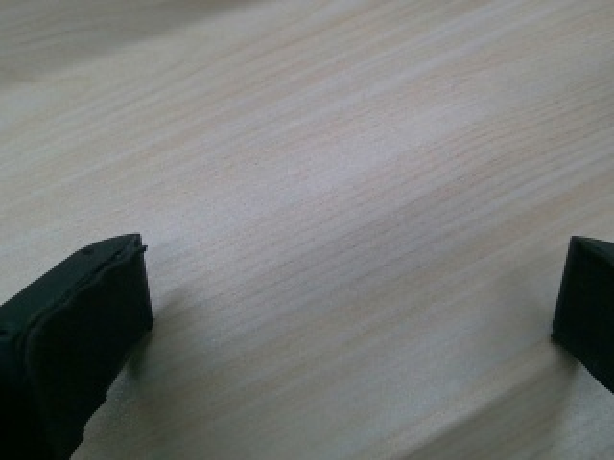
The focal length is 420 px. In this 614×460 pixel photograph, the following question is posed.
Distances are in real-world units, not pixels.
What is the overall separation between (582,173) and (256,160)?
0.300ft

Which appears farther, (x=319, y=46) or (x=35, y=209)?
(x=319, y=46)

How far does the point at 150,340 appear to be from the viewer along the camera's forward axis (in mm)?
97

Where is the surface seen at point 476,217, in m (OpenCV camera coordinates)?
(0.045, -0.003, 0.109)

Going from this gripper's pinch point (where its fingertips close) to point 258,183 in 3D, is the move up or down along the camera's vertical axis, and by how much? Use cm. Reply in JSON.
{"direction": "up", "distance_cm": 2.0}

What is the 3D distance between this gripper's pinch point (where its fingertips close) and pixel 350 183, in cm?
2.0

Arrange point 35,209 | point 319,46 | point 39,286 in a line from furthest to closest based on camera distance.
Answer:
point 319,46 → point 35,209 → point 39,286

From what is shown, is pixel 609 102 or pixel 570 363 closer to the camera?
pixel 570 363

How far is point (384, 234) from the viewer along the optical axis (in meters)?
0.11

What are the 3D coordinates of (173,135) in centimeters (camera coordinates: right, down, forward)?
(-3.9, -2.8, 12.2)

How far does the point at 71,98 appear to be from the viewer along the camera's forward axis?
12.9 cm

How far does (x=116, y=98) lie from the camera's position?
0.13m

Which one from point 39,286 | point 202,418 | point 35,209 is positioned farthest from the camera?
point 35,209

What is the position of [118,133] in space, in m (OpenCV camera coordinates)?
(-0.055, -0.028, 0.123)

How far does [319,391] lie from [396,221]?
0.153 feet

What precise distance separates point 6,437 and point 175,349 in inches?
1.58

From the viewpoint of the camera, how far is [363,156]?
0.12 m

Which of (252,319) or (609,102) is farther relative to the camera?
(609,102)

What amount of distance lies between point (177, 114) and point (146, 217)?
0.115 ft

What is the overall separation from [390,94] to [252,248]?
6.5cm

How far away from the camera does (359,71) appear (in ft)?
0.43

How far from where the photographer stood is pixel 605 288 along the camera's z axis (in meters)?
0.07

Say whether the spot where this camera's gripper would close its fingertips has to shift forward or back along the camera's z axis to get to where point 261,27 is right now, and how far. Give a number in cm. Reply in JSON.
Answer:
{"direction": "forward", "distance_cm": 2.9}

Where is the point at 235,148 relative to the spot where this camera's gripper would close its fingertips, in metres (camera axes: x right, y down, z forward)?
(-0.032, -0.031, 0.007)

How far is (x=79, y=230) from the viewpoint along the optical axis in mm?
109

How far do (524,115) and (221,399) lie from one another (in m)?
0.12

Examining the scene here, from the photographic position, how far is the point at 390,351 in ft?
0.31
